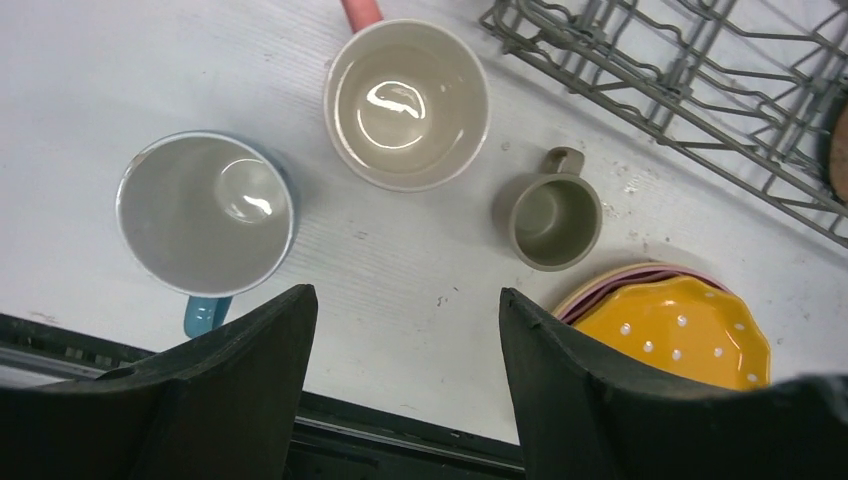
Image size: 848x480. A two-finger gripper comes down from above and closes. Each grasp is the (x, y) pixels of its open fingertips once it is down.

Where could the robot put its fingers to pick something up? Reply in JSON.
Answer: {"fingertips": [[218, 114], [287, 271]]}

